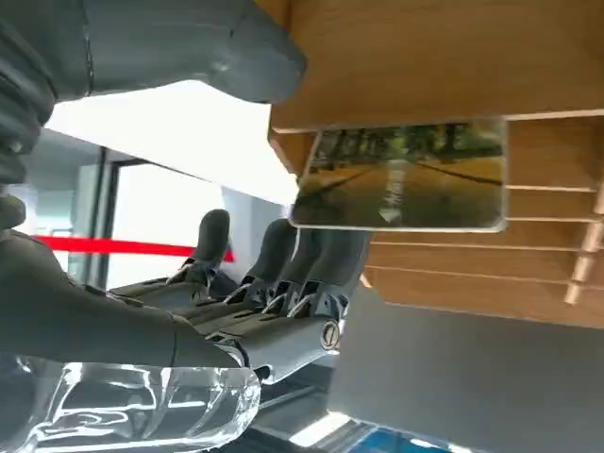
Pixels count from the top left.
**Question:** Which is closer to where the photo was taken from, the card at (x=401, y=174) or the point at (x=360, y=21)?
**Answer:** the card at (x=401, y=174)

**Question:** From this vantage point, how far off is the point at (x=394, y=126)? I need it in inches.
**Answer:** 4.7 in

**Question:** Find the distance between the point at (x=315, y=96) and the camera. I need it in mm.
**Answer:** 133 mm

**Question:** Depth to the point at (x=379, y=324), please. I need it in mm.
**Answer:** 347 mm

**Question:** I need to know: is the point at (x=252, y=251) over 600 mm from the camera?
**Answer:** yes

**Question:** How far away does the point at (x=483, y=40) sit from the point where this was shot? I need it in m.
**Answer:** 0.113 m

